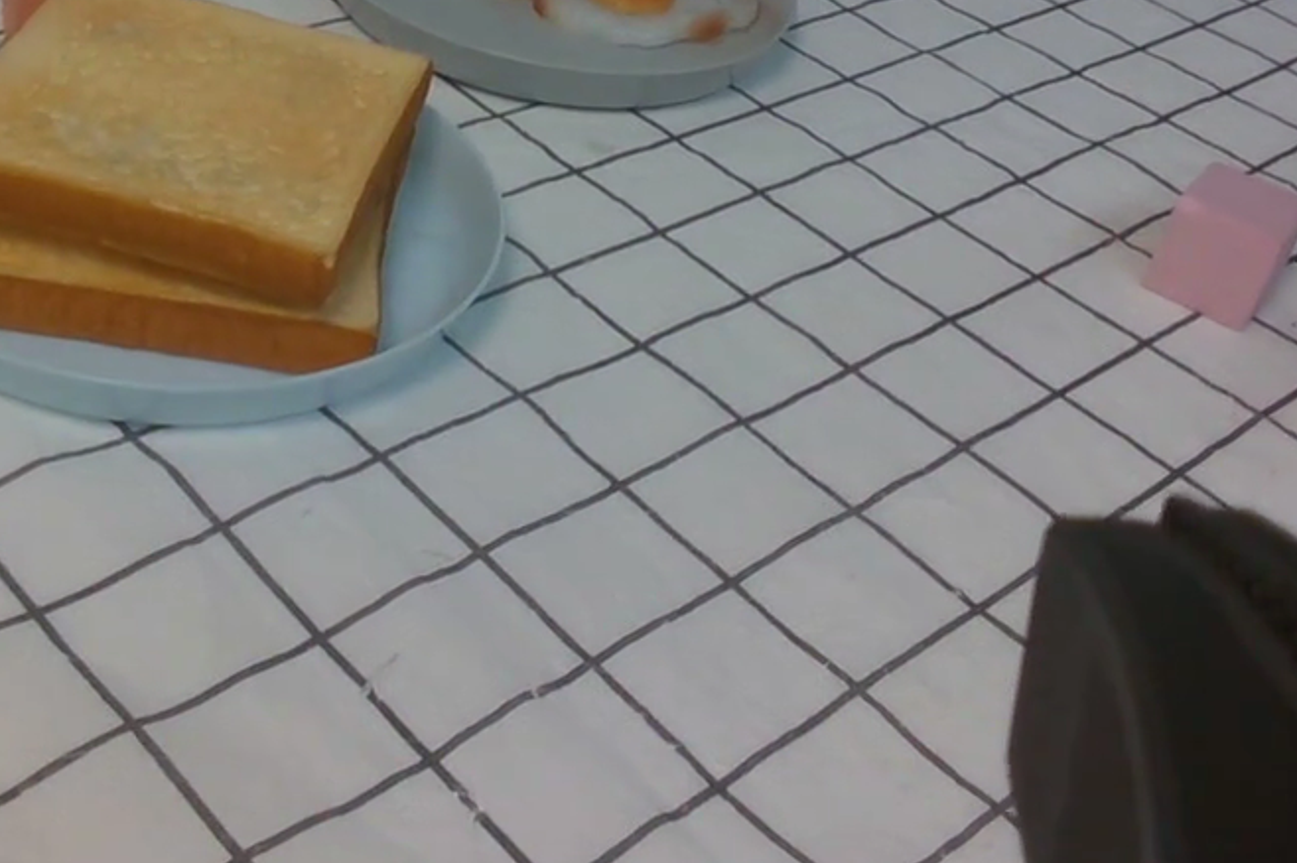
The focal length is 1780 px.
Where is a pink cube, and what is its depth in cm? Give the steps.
Position in the image: (1234, 223)
Edges: (1193, 309), (1258, 178)
Size in pixels = sqrt((1258 - 1193)^2 + (309 - 178)^2) = 146 px
Actual size: about 4.7 cm
Distance from the camera = focal length * actual size / size in pixels = 1780 * 4.7 / 146 = 57.3 cm
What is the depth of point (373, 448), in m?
0.455
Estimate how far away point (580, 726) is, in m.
0.387
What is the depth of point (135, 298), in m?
0.464
